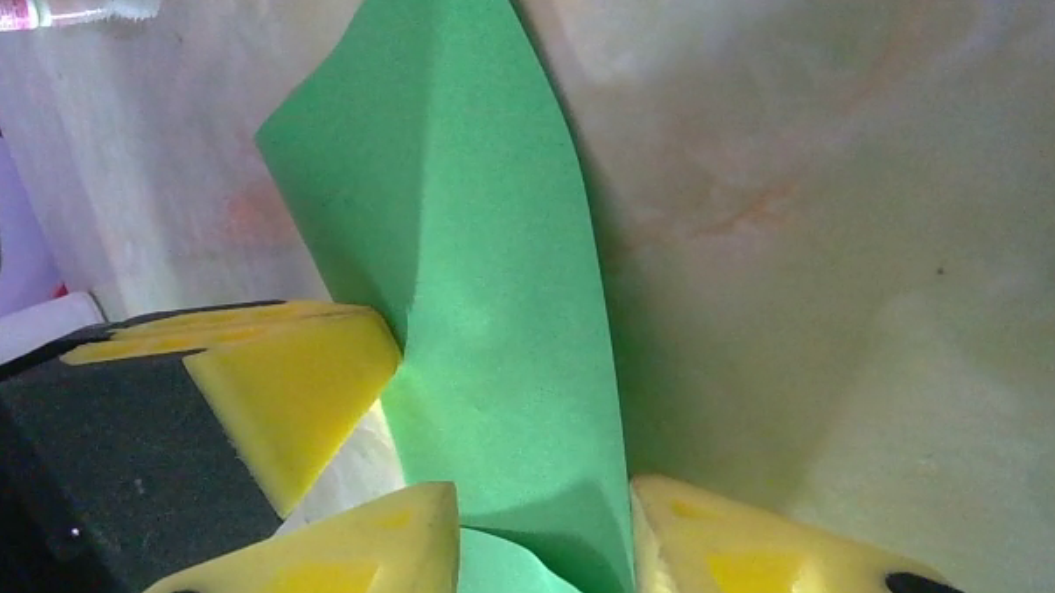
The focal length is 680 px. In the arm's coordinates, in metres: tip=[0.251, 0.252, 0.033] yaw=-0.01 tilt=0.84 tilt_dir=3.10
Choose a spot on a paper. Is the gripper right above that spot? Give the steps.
Paper: pixel (422, 161)
Spot straight below the gripper: (634, 441)
Gap right in the image ≈ -0.046 m
Gap up in the image ≈ 0.037 m
Image right, in the arm's axes = (cos(yaw), sin(yaw)) = (cos(-0.01), sin(-0.01)) = (1.000, -0.010)
Image up, in the arm's axes = (-sin(yaw), cos(yaw)) = (0.010, 1.000)
Move = gap right × image right + gap up × image up = -0.046 × (1.000, -0.010) + 0.037 × (0.010, 1.000) = (-0.046, 0.037) m
Goal = tip + move = (0.251, 0.252) + (-0.046, 0.037) = (0.205, 0.289) m
Length of the move = √((-0.046)² + 0.037²) = 0.059 m
Lined up (within 0.02 m)? 0.059 ≥ 0.02, so no
